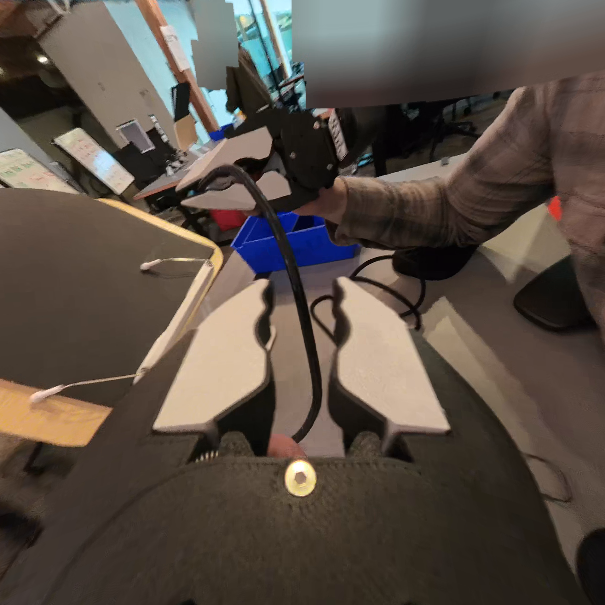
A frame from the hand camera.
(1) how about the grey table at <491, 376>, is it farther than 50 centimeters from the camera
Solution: no
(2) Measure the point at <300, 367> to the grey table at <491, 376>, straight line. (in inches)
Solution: 10.5 inches
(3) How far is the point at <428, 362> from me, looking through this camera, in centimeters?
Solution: 7.9 centimeters
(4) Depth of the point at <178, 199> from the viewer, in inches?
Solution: 93.6 inches
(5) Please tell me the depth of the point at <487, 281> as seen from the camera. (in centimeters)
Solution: 41.2 centimeters
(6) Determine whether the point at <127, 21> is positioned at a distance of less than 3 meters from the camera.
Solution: no
